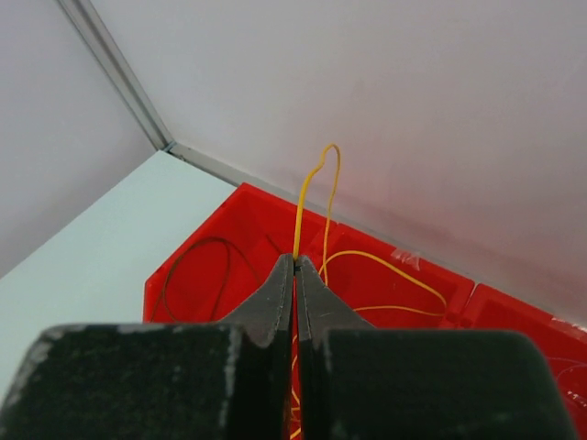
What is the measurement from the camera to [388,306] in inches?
12.93

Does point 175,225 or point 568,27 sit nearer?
point 568,27

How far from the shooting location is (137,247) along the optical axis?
46.9 cm

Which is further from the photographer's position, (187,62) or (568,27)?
(187,62)

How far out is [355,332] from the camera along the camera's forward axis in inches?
1.34

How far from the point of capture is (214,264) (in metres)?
0.378

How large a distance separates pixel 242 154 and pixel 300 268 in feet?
1.312

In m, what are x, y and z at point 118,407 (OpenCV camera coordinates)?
(-0.015, 0.016, 0.030)

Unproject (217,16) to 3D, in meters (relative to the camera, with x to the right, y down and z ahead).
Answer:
(-0.073, -0.188, 0.323)

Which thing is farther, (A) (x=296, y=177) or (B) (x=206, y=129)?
(B) (x=206, y=129)

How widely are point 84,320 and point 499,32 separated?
18.57 inches

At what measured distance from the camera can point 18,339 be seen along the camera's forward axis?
41.6 cm

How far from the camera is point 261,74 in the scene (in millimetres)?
345

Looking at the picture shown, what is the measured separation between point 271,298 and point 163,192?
18.83 inches

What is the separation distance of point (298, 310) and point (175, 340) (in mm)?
60

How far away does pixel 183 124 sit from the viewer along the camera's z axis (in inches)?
22.08

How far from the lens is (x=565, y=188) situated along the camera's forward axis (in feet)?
0.749
